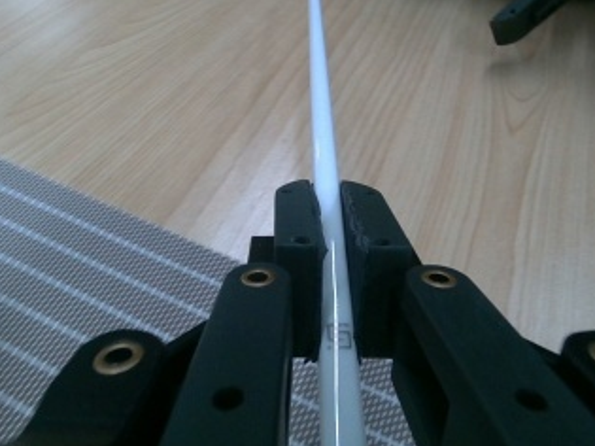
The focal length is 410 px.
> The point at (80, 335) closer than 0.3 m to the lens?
Yes
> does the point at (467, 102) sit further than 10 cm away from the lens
Yes
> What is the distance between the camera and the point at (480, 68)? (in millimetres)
247 mm
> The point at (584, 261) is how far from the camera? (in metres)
0.17 m
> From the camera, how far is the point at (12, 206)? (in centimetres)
17 cm
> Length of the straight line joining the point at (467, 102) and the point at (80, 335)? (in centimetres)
22 cm
